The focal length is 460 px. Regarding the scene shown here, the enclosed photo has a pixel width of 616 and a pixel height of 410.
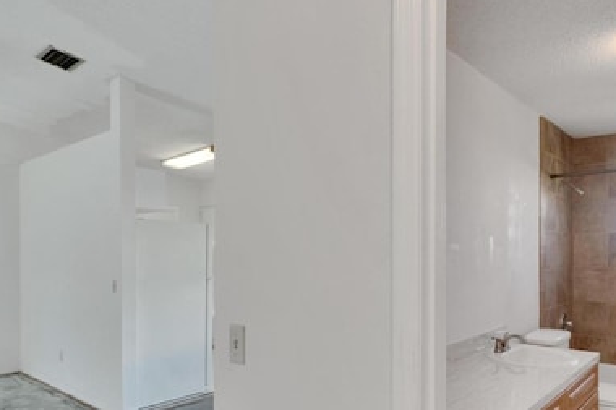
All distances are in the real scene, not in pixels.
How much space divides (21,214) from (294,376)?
5.70 meters

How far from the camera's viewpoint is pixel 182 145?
577cm

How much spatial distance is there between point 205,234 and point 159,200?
108 inches

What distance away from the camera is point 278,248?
1.27 metres

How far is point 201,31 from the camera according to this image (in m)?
3.17

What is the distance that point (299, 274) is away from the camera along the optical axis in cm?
120

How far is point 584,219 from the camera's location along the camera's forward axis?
146 inches

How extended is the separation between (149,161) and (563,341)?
5.58m

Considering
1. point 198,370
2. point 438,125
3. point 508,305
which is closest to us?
point 438,125

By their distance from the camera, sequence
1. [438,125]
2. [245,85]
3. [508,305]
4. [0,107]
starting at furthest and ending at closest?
[0,107], [508,305], [245,85], [438,125]

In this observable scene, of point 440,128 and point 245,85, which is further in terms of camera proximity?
point 245,85

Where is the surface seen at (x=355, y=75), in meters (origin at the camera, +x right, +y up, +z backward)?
(0.12, 0.30, -1.10)

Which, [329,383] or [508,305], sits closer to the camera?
[329,383]

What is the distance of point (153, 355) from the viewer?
165 inches

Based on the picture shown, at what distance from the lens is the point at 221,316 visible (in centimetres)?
145

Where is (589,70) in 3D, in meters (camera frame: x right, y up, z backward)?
(1.57, 0.75, -2.42)

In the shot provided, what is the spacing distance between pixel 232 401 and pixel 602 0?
203 cm

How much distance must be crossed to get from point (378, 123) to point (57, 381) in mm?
5094

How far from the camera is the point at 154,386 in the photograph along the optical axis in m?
4.19

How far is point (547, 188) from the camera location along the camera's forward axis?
3.31 m

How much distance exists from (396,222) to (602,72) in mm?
2207

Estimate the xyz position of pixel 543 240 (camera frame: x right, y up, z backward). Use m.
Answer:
(1.77, -0.27, -3.22)
